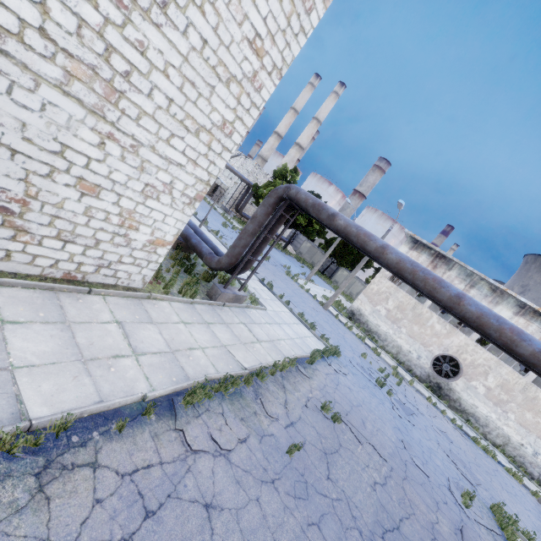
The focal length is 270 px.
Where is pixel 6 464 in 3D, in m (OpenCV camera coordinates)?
(-3.04, 2.24, 3.12)

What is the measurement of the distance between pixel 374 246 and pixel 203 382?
587 cm

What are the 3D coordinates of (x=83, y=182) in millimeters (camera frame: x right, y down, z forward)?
(-3745, -1767, 5410)

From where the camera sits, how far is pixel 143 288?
8.13 metres

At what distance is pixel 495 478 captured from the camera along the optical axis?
14273 mm

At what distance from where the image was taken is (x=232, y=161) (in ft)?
131

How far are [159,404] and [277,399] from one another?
12.0 ft

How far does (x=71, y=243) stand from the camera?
5.98 m

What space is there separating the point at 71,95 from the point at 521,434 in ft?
98.4

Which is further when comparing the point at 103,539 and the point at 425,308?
the point at 425,308

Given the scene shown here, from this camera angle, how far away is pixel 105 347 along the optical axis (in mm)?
5453

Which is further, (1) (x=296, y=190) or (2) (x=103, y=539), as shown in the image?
(1) (x=296, y=190)

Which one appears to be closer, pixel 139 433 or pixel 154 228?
pixel 139 433

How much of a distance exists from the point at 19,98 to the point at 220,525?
23.5 ft

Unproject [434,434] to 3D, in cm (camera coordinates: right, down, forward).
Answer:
(836, 840, 1382)

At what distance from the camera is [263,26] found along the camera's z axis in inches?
231

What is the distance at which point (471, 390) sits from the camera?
2127 centimetres

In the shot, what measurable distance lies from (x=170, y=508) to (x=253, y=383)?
354cm

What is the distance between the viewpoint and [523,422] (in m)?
19.5

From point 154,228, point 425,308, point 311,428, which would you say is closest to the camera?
point 154,228

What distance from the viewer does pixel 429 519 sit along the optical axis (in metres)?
7.49

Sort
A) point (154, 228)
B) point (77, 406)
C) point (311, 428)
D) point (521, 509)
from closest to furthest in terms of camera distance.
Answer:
point (77, 406) < point (154, 228) < point (311, 428) < point (521, 509)

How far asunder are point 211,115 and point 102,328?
537 cm
